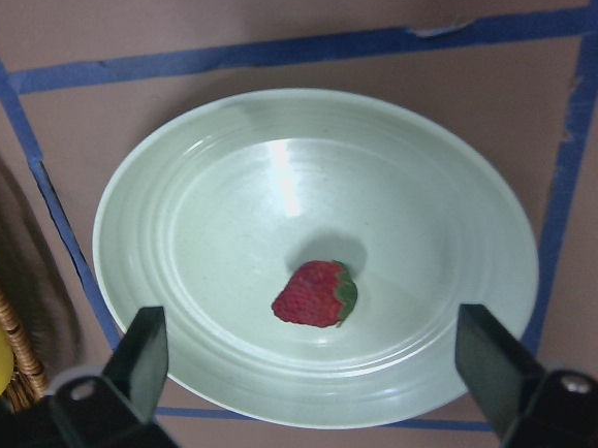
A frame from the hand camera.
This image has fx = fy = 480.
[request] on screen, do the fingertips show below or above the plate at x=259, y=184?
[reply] below
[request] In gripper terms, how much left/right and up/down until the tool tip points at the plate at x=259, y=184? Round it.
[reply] 2 centimetres left; 3 centimetres up
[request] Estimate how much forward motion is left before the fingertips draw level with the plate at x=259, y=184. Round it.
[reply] 6 centimetres
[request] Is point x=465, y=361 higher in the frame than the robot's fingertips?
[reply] no
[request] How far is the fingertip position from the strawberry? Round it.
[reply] 5 centimetres
